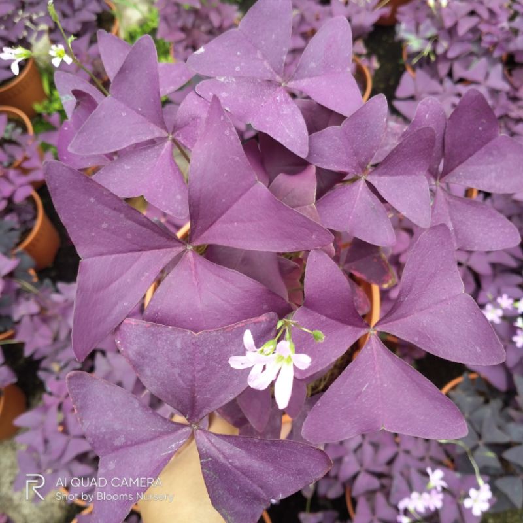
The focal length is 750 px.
the plant stem at pixel 79,63 distance from lens: 12.1 in.
the triangular purple leaf at pixel 106,252 range from camera: 10.3 in.
the flower cluster at pixel 274,361 range from camera: 9.2 in.
point 102,257 depth value: 10.3 in.
the dark purple leaf at pixel 190,362 distance to camera: 10.0 in.
measured depth of point 126,236: 10.3 in.
point 317,307 depth estimate: 10.4 in.
